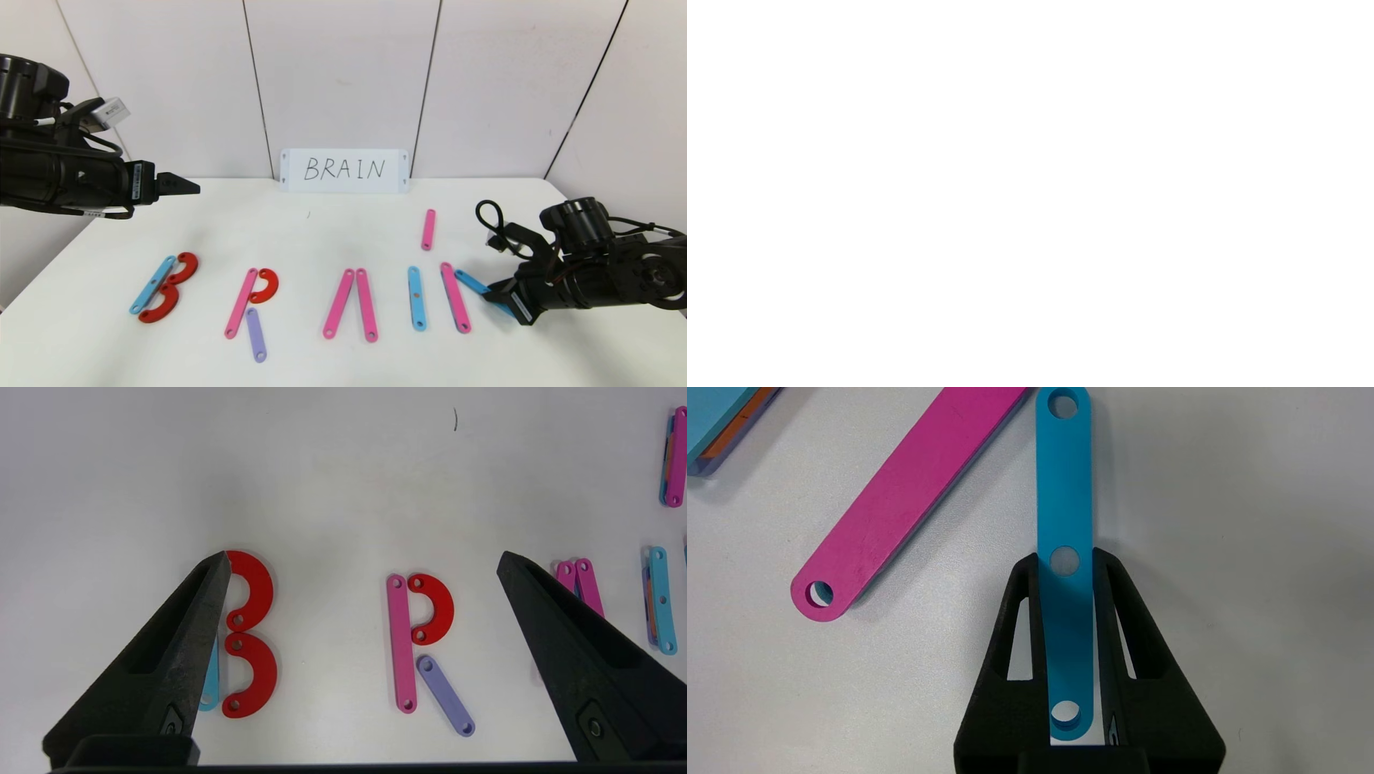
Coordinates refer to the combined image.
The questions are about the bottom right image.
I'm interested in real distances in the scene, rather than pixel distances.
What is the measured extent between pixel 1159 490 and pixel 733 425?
5.81 inches

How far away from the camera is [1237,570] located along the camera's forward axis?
137mm

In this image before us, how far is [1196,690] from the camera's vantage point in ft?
0.466

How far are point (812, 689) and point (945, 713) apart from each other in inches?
2.05

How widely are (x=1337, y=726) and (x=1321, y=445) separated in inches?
4.21

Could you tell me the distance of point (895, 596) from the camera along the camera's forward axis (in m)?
0.139

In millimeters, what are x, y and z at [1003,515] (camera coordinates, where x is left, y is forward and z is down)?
(10, 135, -24)

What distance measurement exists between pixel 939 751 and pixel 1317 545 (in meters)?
0.163

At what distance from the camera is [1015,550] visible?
0.136 m

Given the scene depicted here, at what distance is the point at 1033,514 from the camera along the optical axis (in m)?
0.135

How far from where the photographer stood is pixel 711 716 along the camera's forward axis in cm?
14.6

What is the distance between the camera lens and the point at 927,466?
0.121 m

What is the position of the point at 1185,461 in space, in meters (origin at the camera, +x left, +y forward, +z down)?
(-0.055, 0.132, -0.042)

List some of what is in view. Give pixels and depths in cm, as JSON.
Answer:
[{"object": "pink bar", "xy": [918, 489], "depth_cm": 12.2}, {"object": "blue bar", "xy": [1064, 513], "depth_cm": 12.5}]

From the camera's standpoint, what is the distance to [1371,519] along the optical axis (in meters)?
0.135
